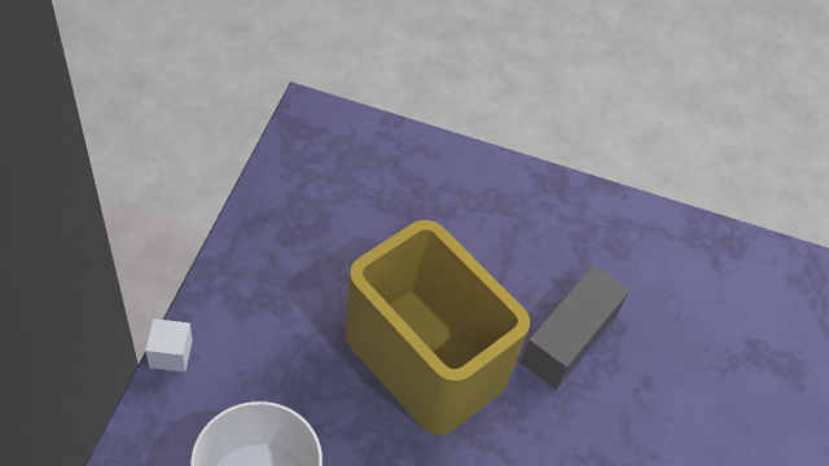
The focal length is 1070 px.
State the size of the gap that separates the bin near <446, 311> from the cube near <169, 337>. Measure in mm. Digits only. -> 108
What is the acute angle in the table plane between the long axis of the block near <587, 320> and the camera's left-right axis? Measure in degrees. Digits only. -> 51
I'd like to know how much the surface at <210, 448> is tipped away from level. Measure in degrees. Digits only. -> 88
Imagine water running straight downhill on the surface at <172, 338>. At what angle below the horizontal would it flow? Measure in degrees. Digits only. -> 0
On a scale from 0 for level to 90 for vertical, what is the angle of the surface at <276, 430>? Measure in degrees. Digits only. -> 88
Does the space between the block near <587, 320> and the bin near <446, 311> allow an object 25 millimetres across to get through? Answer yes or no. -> no
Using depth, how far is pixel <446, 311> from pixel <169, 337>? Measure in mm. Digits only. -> 197
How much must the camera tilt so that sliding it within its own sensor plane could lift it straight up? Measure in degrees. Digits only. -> 55
